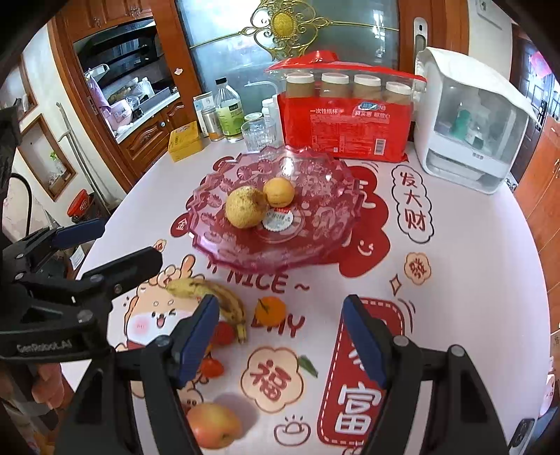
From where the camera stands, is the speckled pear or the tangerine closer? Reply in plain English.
It's the tangerine.

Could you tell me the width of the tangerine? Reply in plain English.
3.8 centimeters wide.

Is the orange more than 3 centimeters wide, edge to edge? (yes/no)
Yes.

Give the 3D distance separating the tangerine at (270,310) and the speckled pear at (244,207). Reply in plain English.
~15.4 centimeters

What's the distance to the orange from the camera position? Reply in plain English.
The depth is 34.0 centimeters.

